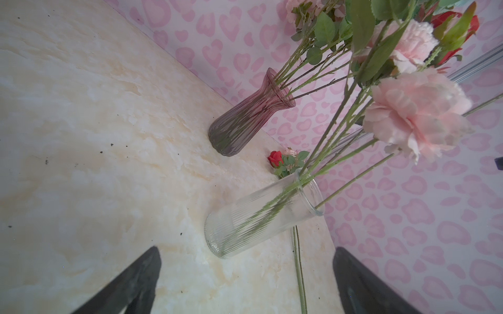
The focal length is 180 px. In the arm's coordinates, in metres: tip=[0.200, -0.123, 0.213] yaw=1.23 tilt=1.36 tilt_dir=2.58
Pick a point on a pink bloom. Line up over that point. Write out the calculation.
Pink bloom: pixel (414, 118)
Going straight down, the gripper lands at: (107, 308)
Gap right in the image: about 0.077 m
Gap up in the image: about 0.087 m
Image right, in the arm's axes = (cos(yaw), sin(yaw)) = (cos(1.23), sin(1.23)) = (0.334, 0.942)
Image up, in the arm's axes = (-sin(yaw), cos(yaw)) = (-0.942, 0.334)
Move = gap right * image right + gap up * image up = 0.077 * (0.334, 0.942) + 0.087 * (-0.942, 0.334) = (-0.056, 0.102) m
Goal = tip + move = (0.200, -0.123) + (-0.056, 0.102) = (0.144, -0.021) m
Distance to move = sqrt((-0.056)^2 + 0.102^2) = 0.116 m
Already lined up (within 0.02 m)? 0.116 >= 0.02, so no
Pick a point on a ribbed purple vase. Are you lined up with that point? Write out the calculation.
Ribbed purple vase: pixel (238, 124)
Going straight down, the gripper lands at: (107, 308)
Gap right in the image: about 0.093 m
Gap up in the image: about 0.321 m
Image right, in the arm's axes = (cos(yaw), sin(yaw)) = (cos(1.23), sin(1.23)) = (0.334, 0.942)
Image up, in the arm's axes = (-sin(yaw), cos(yaw)) = (-0.942, 0.334)
Move = gap right * image right + gap up * image up = 0.093 * (0.334, 0.942) + 0.321 * (-0.942, 0.334) = (-0.271, 0.195) m
Goal = tip + move = (0.200, -0.123) + (-0.271, 0.195) = (-0.071, 0.072) m
Distance to move = sqrt((-0.271)^2 + 0.195^2) = 0.334 m
Lined up (within 0.02 m)? 0.334 >= 0.02, so no
